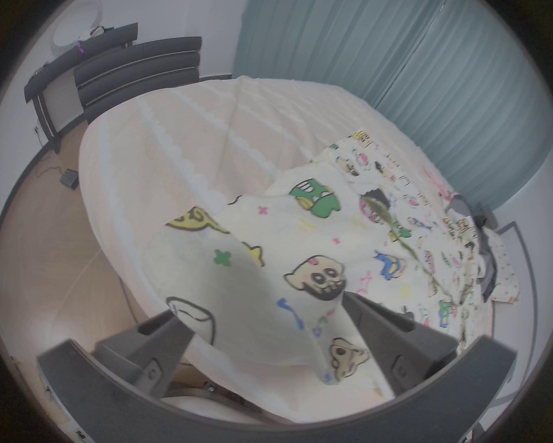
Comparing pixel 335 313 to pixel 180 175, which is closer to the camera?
pixel 335 313

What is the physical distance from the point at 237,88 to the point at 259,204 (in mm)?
348

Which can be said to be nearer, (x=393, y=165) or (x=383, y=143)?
(x=393, y=165)

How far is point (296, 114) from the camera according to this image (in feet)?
0.883

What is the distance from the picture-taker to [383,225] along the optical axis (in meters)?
0.163

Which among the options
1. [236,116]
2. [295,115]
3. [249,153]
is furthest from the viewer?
[295,115]

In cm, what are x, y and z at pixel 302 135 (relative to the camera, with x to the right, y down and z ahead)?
(4.3, -14.3, 22.4)

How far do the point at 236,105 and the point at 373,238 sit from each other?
0.975 ft

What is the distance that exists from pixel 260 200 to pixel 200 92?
0.305m

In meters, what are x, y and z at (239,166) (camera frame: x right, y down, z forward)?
(-0.038, -0.058, 0.149)

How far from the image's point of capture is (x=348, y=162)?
219mm

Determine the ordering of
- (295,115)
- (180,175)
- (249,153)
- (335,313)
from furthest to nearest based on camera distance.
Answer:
(295,115) > (249,153) > (180,175) > (335,313)

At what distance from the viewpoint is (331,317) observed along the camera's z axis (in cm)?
9.8

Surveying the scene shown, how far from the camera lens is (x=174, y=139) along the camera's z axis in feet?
0.469

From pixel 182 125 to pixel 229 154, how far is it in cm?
9.0

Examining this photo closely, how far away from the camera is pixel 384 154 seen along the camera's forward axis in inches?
11.60

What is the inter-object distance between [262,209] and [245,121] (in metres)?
0.165

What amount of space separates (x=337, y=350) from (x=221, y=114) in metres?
0.312

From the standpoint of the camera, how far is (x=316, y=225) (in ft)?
0.425

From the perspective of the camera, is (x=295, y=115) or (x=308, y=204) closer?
(x=308, y=204)

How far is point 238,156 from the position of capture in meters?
0.156

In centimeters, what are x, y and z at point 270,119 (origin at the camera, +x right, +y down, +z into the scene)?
(-1.0, -17.2, 22.3)

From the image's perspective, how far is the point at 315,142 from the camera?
22.4 centimetres
